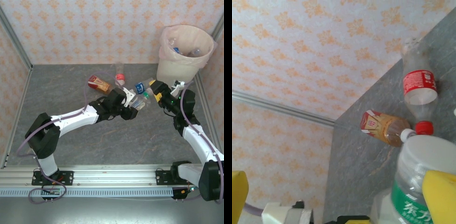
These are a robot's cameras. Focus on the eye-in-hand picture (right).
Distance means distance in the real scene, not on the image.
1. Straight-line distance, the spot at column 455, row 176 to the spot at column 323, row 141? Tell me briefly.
About 35.2 inches.
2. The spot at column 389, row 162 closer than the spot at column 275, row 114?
Yes
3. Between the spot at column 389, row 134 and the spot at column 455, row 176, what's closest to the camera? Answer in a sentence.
That would be the spot at column 455, row 176.
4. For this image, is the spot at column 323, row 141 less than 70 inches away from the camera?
Yes
